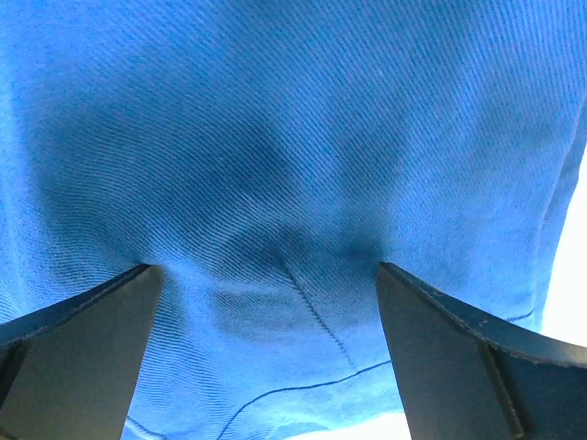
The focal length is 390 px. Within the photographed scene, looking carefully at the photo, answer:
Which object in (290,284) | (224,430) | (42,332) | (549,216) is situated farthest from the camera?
(224,430)

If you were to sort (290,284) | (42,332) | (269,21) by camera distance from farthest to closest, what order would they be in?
(290,284), (269,21), (42,332)

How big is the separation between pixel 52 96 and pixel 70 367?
7.5 centimetres

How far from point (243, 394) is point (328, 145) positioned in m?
0.129

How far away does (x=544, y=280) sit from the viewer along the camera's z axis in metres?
0.192

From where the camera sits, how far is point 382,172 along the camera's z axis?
13.6 cm

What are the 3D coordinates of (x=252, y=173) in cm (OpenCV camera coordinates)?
(-1.4, -1.5, 12.9)

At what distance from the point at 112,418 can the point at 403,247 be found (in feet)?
0.382

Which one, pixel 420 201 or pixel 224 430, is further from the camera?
pixel 224 430

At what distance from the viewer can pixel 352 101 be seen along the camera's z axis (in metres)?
0.124

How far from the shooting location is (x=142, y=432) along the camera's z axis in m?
0.188

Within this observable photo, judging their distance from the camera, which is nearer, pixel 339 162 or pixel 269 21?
pixel 269 21

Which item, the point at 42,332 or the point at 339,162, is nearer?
the point at 42,332

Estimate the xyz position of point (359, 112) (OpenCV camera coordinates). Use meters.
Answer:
(0.021, -0.034, 0.126)

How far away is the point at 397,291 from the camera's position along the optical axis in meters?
0.123

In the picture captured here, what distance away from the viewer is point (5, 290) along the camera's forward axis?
0.455ft

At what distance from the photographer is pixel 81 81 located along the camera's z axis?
0.357 feet

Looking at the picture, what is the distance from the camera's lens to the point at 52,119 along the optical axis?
0.367 ft

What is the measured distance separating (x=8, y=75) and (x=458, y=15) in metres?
0.133

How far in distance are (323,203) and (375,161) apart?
0.074 ft

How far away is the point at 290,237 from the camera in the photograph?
14.1 centimetres

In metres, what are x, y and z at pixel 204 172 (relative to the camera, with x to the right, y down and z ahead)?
(-0.029, -0.016, 0.128)

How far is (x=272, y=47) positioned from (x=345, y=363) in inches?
5.62
